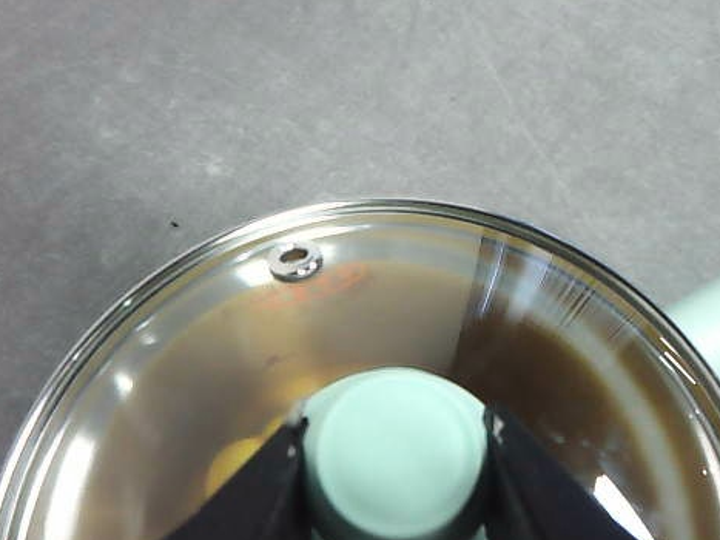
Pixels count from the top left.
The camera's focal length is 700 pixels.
Operator: i need the depth for point 671,222
Robot: approx. 36.2 centimeters
Operator: Which has the larger depth value, point 332,352 or point 378,505?
Robot: point 332,352
Operator: Point 207,472 from point 483,415, distance?
Robot: approx. 7.0 centimeters
Operator: what is the distance from camera to point 207,472 minus the distance to point 483,415
Robot: approx. 4.0 centimeters
